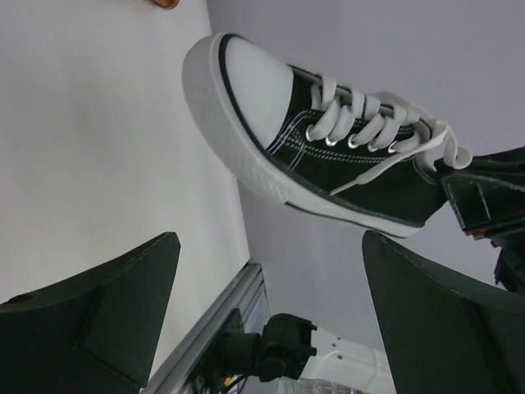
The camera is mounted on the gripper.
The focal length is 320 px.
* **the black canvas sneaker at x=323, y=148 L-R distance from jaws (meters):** right by 0.034
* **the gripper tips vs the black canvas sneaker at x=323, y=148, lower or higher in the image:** lower
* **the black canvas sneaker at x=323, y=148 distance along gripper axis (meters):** 0.070
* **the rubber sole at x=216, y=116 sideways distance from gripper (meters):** left by 0.029
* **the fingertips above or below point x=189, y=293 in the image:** above
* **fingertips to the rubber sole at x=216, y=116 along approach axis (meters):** 0.063
